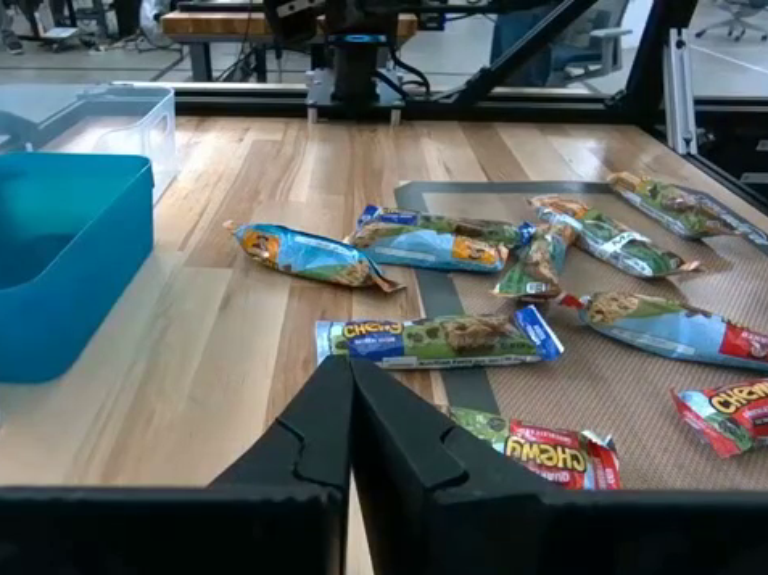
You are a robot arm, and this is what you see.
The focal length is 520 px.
**Pushing the green granola bar wrapper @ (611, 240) rightward: does that bring it nearer the image centre?**
no

**If this photo were flipped left to right, which half would the green granola bar wrapper appear in, right or left?**
left

**Which side of the square blue plastic bin @ (41, 223) do I nudge, right or left, so it ends up farther from the middle of the image?**
right

